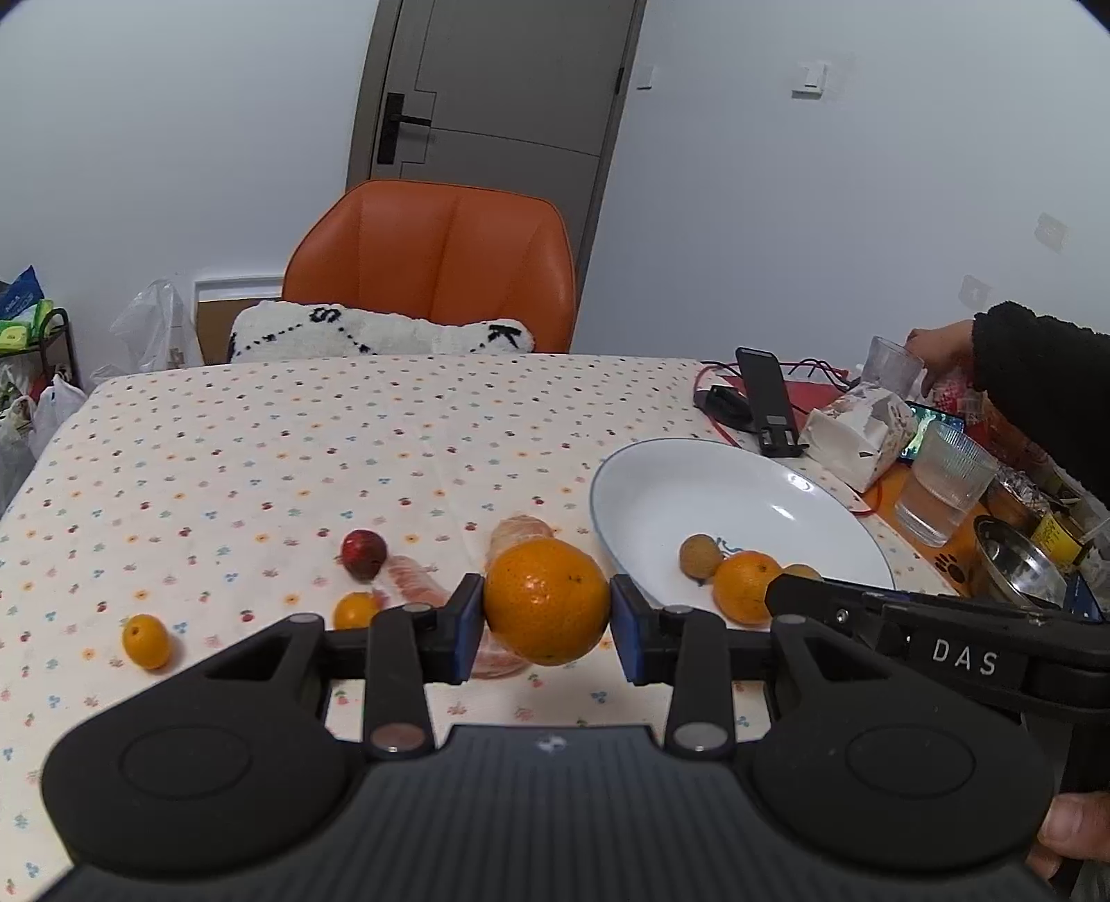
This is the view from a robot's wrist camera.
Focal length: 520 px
Q: From this photo, how wide is the large orange near 545,590 in inches?
A: roughly 1.3in
Q: Distance from camera: which is greater, the large orange near 545,590 or the smaller orange near 356,608?
A: the smaller orange
Q: So how far away from us is the small orange fruit near 148,647 in this picture in inches?
A: roughly 6.6in
